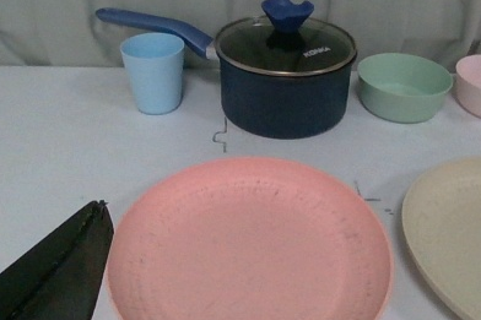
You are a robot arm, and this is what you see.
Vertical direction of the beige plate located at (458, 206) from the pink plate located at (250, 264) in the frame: up
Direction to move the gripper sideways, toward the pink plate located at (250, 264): left.
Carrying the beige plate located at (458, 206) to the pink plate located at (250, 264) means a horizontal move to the left in the frame.
